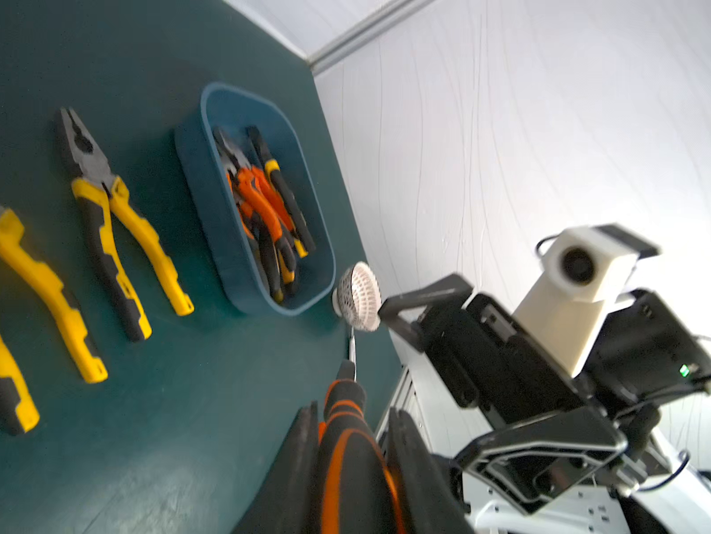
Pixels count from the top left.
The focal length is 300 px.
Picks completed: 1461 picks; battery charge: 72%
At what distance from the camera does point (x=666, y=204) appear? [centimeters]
It's roughly 51.7 cm from the lens.
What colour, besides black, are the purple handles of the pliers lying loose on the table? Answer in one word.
Yellow
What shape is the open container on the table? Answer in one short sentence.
It is a rectangle with rounded corners.
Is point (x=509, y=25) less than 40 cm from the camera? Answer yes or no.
No
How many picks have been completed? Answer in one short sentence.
1461 picks have been completed.
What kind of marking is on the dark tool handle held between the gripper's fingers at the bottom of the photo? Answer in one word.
Stripes
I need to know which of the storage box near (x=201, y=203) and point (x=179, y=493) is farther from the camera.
It would be the storage box near (x=201, y=203).
